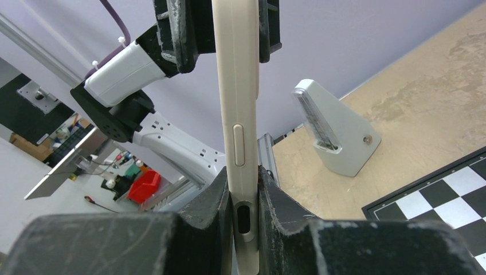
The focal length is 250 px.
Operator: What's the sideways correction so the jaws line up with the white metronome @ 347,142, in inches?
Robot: I need to move sideways to line up with the white metronome @ 347,142, and the move is 7.5 inches to the right.
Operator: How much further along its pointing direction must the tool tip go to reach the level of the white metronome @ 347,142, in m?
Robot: Moving straight along its axis, the tool tip reaches the level of the white metronome @ 347,142 after 0.235 metres.
